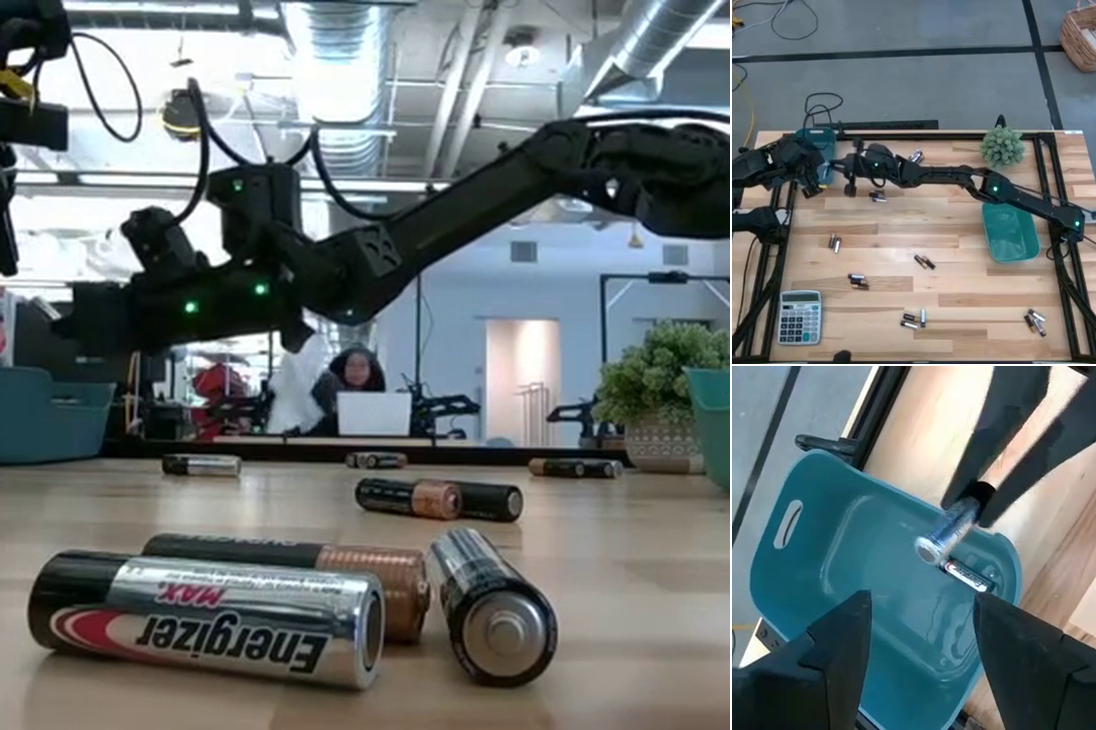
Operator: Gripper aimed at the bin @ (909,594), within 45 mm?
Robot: No
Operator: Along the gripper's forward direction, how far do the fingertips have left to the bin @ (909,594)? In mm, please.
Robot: Something like 167 mm.
